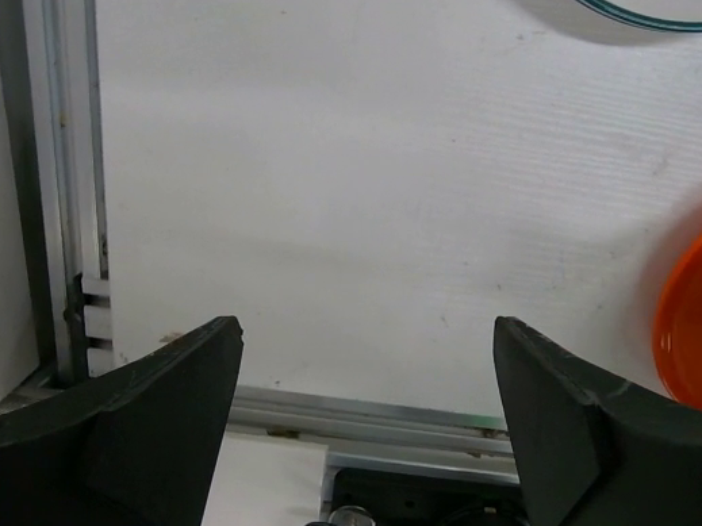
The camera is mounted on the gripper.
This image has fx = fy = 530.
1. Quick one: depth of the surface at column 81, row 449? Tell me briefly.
About 7.6 cm from the camera.
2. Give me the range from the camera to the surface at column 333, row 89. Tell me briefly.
About 25.6 cm from the camera.
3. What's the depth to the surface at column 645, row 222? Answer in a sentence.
It's roughly 26.4 cm from the lens.
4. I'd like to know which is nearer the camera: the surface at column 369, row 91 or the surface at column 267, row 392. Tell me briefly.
The surface at column 369, row 91.
